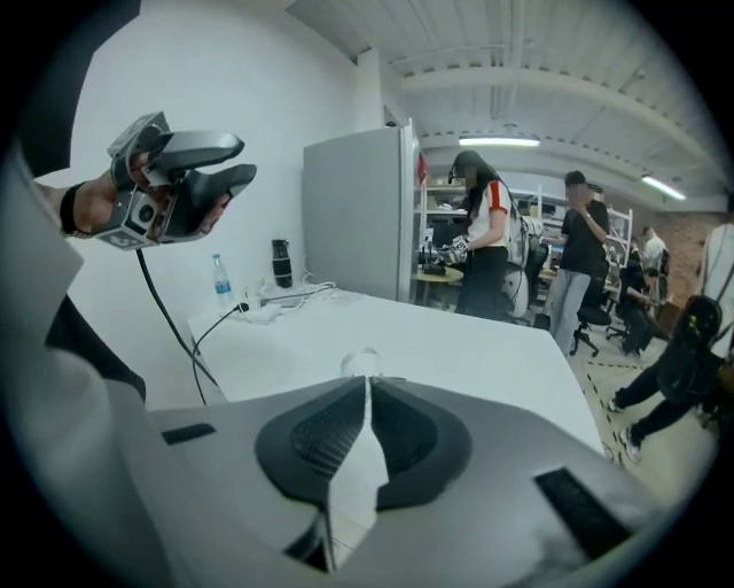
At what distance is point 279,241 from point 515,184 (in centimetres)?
431.5

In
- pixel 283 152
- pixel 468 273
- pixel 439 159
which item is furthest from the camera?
pixel 439 159

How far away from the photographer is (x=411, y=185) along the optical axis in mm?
610

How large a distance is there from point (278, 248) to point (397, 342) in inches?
26.79

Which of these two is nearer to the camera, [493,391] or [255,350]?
[493,391]

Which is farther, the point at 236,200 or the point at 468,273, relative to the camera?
the point at 468,273

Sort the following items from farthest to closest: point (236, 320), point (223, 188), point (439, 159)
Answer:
point (439, 159) > point (236, 320) > point (223, 188)

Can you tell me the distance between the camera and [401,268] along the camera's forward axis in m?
0.734

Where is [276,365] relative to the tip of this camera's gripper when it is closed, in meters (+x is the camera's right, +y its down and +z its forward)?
(-0.206, 0.125, 0.252)

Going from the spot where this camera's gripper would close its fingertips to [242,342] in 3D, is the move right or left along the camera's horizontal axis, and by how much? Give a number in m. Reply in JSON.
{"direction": "left", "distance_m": 0.349}

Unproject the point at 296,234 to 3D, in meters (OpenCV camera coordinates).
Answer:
(-0.390, -0.301, 0.881)

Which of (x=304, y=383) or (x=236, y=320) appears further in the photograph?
(x=236, y=320)

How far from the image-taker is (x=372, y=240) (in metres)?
0.753

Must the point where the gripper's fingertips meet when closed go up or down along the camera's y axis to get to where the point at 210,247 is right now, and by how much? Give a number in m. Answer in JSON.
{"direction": "up", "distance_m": 0.218}

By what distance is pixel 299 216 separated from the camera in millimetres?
875

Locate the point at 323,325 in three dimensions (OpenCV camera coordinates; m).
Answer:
(-0.139, 0.113, 0.532)

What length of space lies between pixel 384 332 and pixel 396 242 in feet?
1.292

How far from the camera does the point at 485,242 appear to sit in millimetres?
968

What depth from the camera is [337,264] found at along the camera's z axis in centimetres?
86.6

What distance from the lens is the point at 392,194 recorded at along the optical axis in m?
0.654

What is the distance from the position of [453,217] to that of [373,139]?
2.666 meters

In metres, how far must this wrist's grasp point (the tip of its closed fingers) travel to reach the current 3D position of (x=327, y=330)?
0.427

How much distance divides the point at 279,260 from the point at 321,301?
308 millimetres

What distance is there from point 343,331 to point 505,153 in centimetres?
401.2

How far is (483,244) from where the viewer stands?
97.8cm

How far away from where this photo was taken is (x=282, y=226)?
2.620 ft

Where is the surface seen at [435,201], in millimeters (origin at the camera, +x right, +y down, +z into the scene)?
(1211, -1584, 2783)
